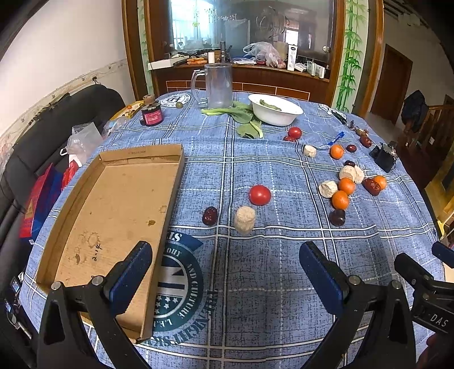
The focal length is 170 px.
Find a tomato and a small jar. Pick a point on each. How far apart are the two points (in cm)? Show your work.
Tomato: at (259, 194), depth ≈ 24.4 cm
Small jar: at (152, 113), depth ≈ 41.6 cm
Offset across the image ≈ 33.3 cm
Depth offset = 41.6 - 24.4 = 17.2 cm
Distance = sqrt(offset across the image^2 + depth offset^2) = sqrt(33.3^2 + 17.2^2) = 37.5 cm
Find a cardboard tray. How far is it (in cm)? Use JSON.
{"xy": [120, 204], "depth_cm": 25.2}
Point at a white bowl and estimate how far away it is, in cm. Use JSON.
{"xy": [273, 117], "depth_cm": 39.1}
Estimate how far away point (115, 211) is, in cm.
24.1
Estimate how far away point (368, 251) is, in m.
0.189
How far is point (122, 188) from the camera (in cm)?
27.6
